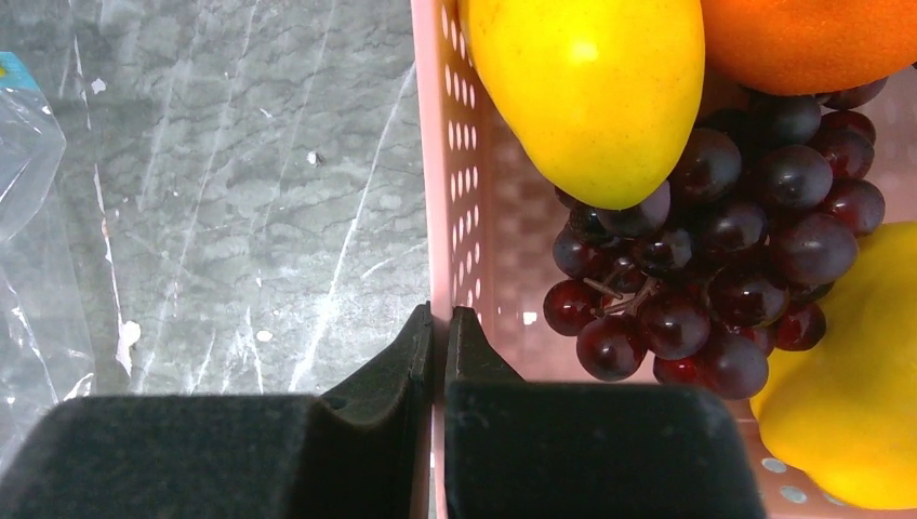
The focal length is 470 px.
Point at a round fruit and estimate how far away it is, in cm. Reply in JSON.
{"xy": [609, 345], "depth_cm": 14.5}
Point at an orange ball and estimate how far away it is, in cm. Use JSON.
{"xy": [794, 48], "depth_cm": 10.7}
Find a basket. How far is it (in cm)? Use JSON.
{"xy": [494, 210], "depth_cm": 19.5}
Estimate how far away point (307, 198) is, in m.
0.218
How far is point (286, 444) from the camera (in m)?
0.032
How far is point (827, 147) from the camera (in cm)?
13.9
